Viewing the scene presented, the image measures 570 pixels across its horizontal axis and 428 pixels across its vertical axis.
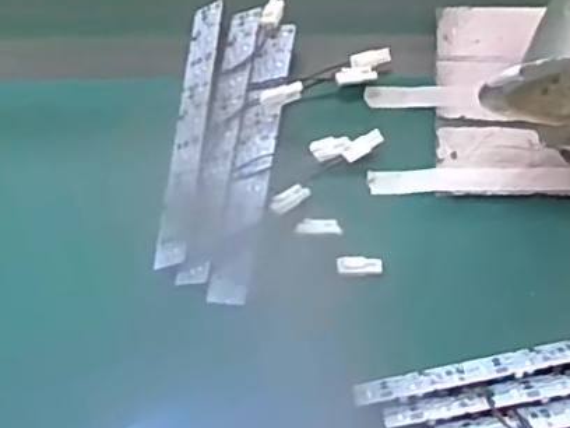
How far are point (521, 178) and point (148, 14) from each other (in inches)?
11.92

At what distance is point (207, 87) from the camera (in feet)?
1.706

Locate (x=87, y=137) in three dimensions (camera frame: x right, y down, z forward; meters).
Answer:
(-0.129, -0.050, 0.546)

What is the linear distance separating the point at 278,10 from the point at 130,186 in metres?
0.154

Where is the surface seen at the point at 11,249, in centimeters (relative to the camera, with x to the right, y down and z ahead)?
(-17.3, 2.4, 53.4)

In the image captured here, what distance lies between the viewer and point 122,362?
0.502 meters

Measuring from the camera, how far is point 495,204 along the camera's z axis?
0.480 metres

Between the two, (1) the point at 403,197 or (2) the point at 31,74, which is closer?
(1) the point at 403,197

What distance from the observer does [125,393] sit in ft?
1.632

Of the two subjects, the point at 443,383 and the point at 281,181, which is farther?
the point at 281,181

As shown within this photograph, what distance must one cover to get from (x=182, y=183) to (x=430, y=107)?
0.166 metres

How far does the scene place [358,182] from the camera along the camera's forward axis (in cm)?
49.2

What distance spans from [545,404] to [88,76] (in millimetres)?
387

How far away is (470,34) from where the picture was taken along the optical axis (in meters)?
0.525

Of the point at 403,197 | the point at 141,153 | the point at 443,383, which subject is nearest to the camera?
the point at 443,383

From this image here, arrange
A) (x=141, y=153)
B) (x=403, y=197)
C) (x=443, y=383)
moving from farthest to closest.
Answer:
(x=141, y=153) > (x=403, y=197) > (x=443, y=383)

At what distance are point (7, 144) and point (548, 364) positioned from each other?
1.232 ft

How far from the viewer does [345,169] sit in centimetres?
49.5

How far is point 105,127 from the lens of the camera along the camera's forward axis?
54.6 cm

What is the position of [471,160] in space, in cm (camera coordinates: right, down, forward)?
(11.9, -3.4, 48.5)

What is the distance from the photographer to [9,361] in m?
0.503

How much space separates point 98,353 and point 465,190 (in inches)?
9.85

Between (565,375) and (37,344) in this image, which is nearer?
(565,375)
